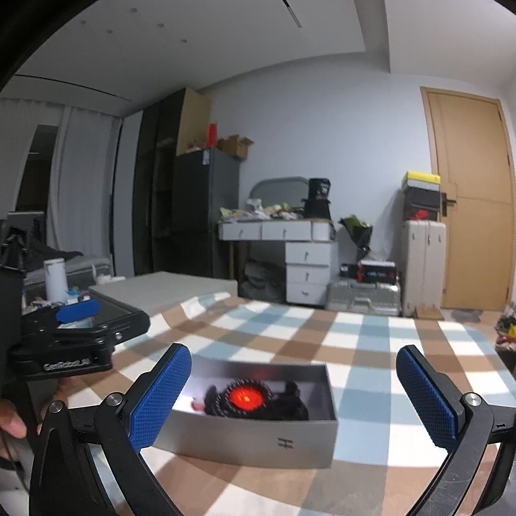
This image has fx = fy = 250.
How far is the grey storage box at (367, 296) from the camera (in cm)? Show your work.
Physical span: about 46.1 cm
Edges: (327, 293), (400, 300)
Apparent span = sqrt((400 - 327)^2 + (300 - 293)^2) = 73 px
Distance from the camera = focal length * physical span / apparent span = 250 * 46.1 / 73 = 157.9 cm
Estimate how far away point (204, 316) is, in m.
0.57
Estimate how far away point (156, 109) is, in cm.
210.8
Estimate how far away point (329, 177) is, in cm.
209.4
